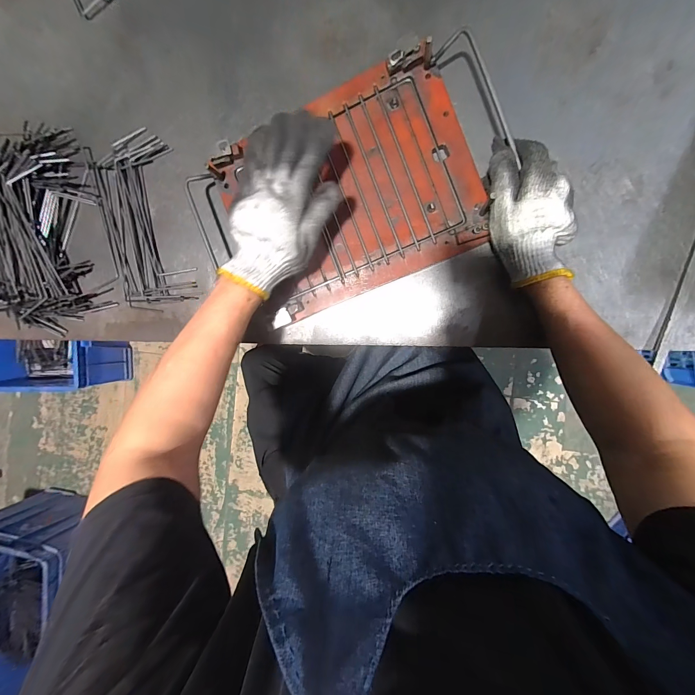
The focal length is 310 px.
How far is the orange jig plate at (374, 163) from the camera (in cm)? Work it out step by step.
Endpoints: (225, 208), (455, 112)
True size ≈ 30.4 cm
Size in pixels = √((455 − 225)² + (208 − 112)²) = 249 px
Distance from the camera = focal length × true size ÷ size in pixels = 310 × 30.4 ÷ 249 = 37.8 cm
